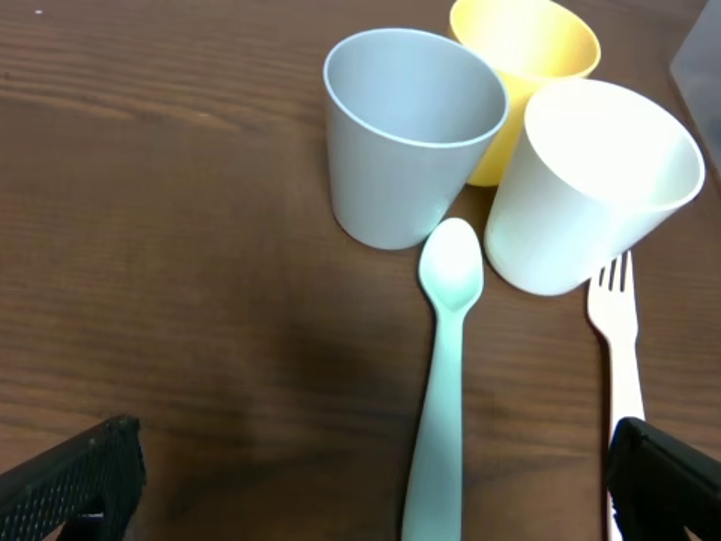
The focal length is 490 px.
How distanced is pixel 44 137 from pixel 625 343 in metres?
0.325

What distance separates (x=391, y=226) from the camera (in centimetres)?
23.4

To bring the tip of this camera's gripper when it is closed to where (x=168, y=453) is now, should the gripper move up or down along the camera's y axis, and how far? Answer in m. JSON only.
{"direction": "down", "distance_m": 0.036}

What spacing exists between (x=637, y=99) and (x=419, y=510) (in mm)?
196

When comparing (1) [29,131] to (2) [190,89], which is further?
(2) [190,89]

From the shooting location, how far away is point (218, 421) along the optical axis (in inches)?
7.74

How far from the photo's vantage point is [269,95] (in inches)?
12.24

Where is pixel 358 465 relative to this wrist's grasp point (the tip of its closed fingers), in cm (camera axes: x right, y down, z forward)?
(-0.1, 4.4, 9.9)

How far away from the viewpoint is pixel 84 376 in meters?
0.199

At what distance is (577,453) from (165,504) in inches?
6.60

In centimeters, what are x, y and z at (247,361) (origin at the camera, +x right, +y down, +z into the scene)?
(-4.9, 3.9, 21.2)

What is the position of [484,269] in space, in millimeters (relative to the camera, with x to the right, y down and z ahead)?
(65, 0, 256)

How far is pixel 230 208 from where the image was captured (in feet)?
0.843

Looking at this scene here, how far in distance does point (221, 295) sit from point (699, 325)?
9.72 inches

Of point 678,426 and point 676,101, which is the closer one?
point 678,426

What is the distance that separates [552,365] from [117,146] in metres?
0.256

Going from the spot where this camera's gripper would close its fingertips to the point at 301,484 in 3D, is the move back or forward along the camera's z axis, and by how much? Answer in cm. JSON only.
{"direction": "forward", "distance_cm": 9.2}

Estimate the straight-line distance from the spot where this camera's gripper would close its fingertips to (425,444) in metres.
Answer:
0.111

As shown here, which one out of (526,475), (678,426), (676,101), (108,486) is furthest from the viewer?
(676,101)

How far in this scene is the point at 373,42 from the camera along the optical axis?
21.6 cm

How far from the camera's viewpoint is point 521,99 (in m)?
0.224

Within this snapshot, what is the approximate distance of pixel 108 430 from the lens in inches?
3.41

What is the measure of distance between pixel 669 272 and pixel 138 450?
0.282 m

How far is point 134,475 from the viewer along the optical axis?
0.094m

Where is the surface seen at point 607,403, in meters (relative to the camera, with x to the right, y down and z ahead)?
(0.115, 0.062, 0.223)

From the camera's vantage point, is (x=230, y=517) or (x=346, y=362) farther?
(x=346, y=362)

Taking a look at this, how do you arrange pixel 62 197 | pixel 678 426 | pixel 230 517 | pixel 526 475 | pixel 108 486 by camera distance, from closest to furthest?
pixel 108 486 < pixel 230 517 < pixel 526 475 < pixel 678 426 < pixel 62 197
